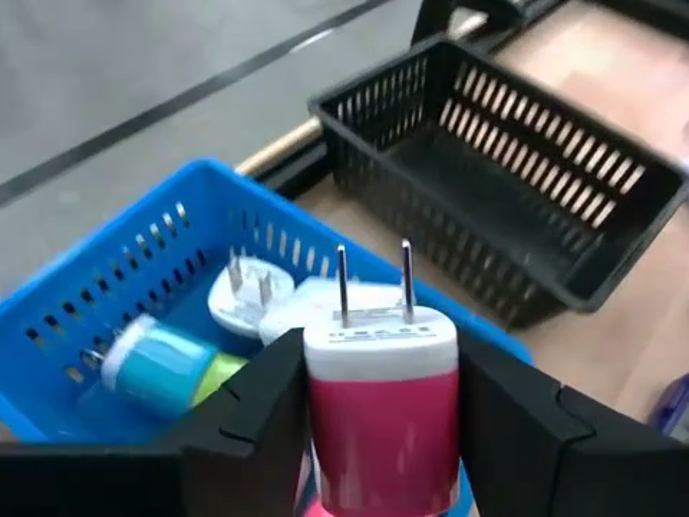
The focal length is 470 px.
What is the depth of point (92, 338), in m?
0.179
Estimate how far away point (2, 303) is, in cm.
14.5
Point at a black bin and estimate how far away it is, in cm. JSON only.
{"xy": [531, 200], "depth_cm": 26.6}
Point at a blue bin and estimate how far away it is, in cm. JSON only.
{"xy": [142, 267], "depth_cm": 18.4}
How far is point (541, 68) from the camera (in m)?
0.352
